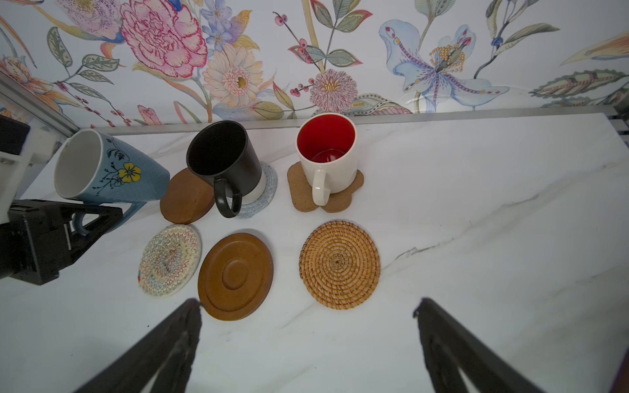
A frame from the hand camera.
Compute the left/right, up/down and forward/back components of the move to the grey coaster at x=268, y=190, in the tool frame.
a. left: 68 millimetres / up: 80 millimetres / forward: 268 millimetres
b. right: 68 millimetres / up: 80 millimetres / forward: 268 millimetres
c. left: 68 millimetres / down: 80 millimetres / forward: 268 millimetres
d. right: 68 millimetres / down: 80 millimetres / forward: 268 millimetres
c
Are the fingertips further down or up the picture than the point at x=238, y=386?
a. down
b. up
b
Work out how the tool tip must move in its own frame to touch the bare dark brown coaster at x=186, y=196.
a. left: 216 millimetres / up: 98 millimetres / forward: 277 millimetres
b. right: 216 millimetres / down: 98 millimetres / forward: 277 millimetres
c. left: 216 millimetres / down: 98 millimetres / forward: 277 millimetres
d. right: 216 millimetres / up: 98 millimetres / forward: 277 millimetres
c
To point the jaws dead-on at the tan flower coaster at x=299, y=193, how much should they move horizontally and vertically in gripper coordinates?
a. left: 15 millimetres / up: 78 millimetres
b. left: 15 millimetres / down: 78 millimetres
b
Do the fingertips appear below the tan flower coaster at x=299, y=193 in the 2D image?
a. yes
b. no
a
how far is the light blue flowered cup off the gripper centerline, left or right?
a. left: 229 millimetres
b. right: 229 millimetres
a
